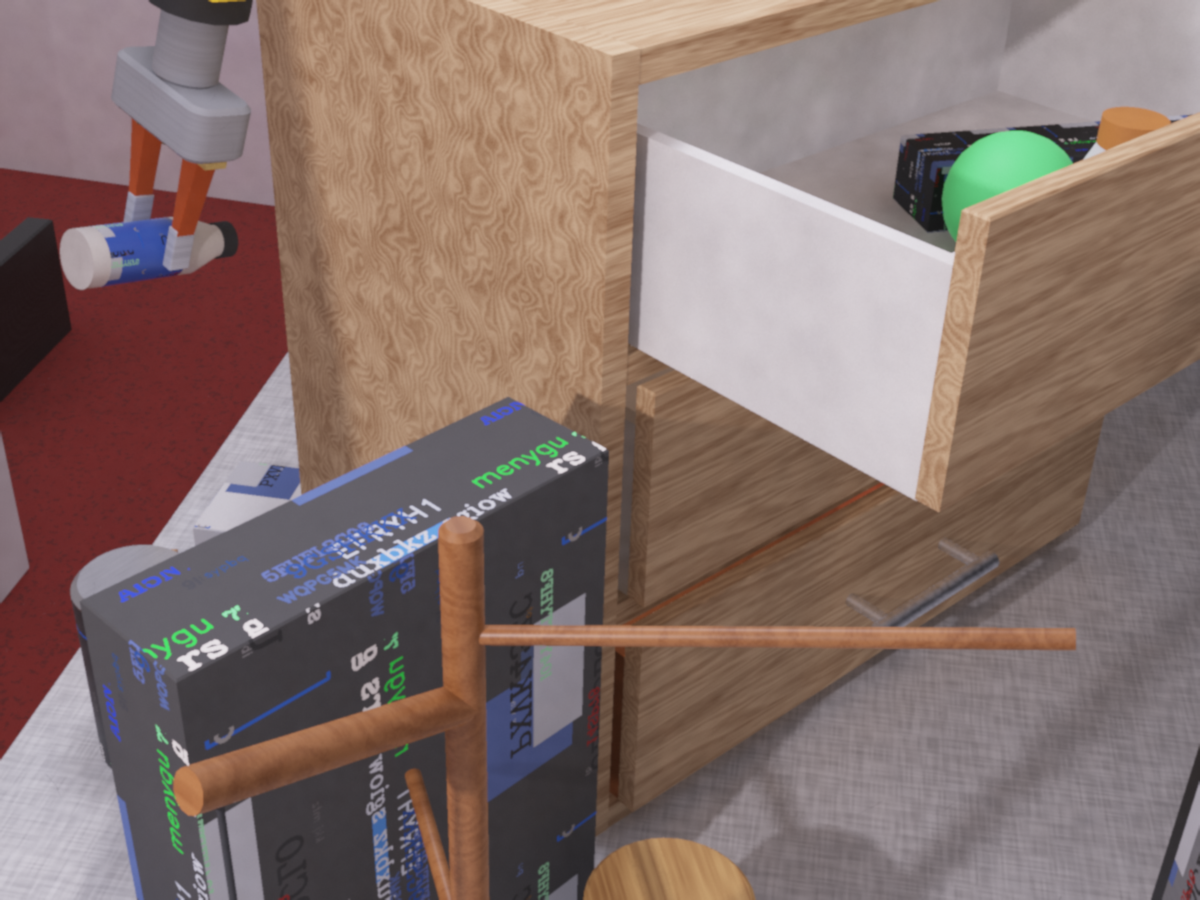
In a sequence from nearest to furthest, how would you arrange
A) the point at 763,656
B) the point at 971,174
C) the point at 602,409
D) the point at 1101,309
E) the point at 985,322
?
1. the point at 985,322
2. the point at 1101,309
3. the point at 602,409
4. the point at 971,174
5. the point at 763,656

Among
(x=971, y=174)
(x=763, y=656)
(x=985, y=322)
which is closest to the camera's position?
(x=985, y=322)

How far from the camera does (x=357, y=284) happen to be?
2.705ft

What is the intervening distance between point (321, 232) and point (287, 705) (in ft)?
1.189

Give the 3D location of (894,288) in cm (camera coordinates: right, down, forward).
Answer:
(10.9, -6.0, 57.6)

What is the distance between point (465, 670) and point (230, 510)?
0.647m

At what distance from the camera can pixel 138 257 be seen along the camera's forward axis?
120.3 cm

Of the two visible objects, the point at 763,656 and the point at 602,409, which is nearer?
the point at 602,409

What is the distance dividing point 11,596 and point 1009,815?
1.933m

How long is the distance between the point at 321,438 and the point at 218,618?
40.4 centimetres

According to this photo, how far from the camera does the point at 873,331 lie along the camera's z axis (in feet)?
1.939

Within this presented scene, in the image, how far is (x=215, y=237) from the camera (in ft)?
4.144

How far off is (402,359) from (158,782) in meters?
0.324

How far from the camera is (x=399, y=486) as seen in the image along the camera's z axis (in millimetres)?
592

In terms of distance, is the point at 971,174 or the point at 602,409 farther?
the point at 971,174

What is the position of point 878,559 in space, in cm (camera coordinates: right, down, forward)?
(16.3, 6.4, 91.1)

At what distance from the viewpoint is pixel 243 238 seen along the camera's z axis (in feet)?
11.669

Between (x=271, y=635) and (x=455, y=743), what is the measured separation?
0.096m

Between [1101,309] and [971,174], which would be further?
[971,174]

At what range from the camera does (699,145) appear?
0.831 meters

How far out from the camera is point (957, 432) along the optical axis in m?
0.578

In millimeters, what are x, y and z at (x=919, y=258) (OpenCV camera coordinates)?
(116, -69, 562)

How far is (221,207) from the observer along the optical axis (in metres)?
3.700
